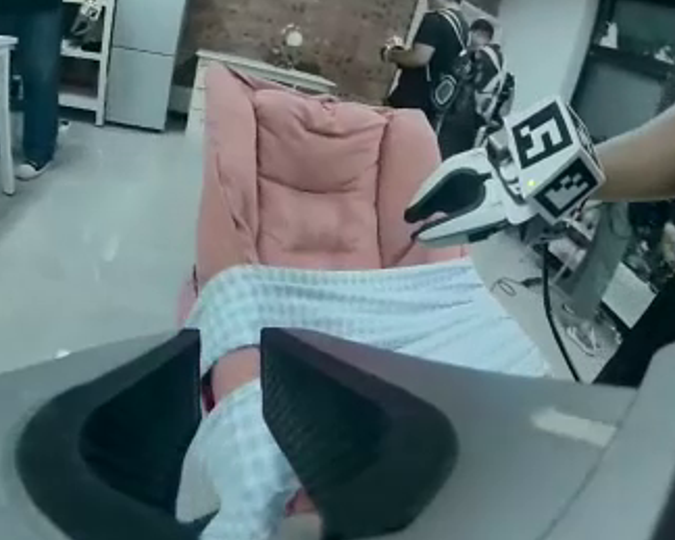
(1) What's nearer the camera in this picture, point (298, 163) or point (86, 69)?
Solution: point (298, 163)
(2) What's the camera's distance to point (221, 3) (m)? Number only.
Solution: 2.01
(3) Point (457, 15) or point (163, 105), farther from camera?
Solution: point (163, 105)
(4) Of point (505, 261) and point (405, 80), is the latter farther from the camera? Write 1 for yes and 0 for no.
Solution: 0
